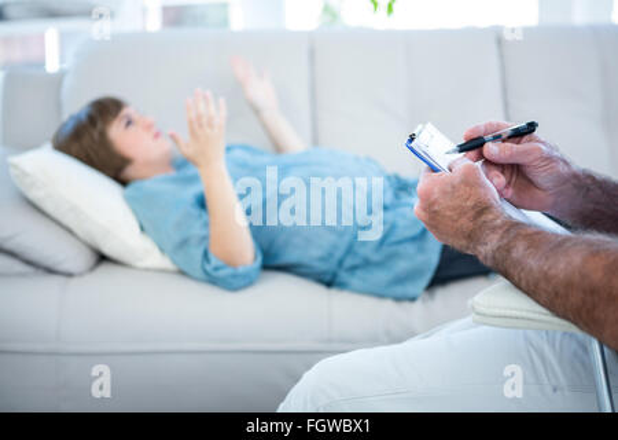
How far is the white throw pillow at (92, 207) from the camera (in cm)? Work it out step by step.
Opposite edges: (20, 153), (177, 269)
Physical size ≈ 39.2 cm
Apparent size = √((177 - 20)² + (269 - 153)²) = 195 px
Focal length ≈ 650 px
Distance = focal length · physical size / apparent size = 650 · 39.2 / 195 = 130.7 cm
